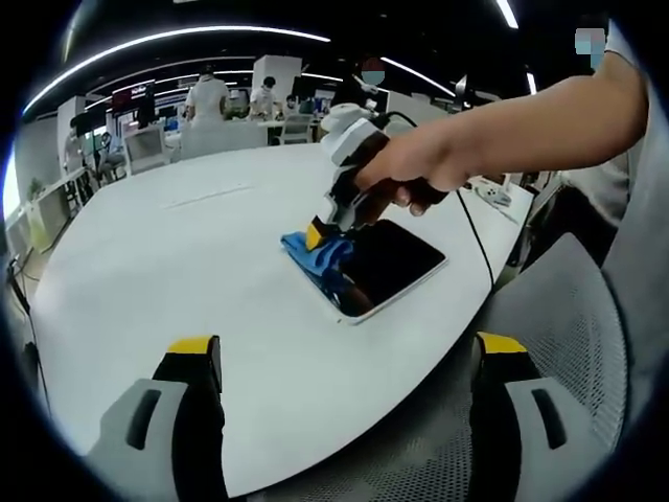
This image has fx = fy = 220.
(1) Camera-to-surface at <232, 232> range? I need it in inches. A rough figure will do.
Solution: 16
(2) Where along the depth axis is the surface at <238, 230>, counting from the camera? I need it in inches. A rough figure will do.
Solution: 16
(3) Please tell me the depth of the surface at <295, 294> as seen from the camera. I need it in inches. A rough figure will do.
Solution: 11
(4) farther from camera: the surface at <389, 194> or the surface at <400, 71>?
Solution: surface at <400, 71>
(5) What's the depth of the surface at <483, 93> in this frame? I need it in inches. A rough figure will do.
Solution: 124
